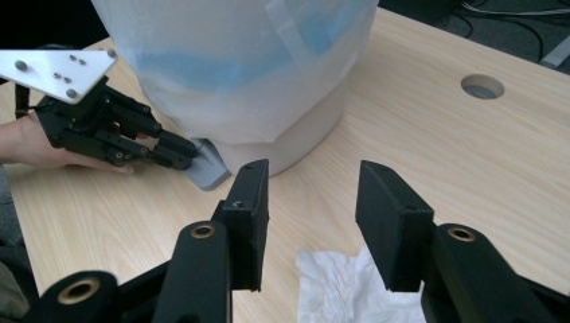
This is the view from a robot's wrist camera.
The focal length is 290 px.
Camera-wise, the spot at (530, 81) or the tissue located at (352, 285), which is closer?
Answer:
the tissue located at (352, 285)
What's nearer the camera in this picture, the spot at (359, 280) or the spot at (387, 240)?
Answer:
the spot at (387, 240)
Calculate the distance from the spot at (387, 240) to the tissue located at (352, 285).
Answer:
about 18.3 cm
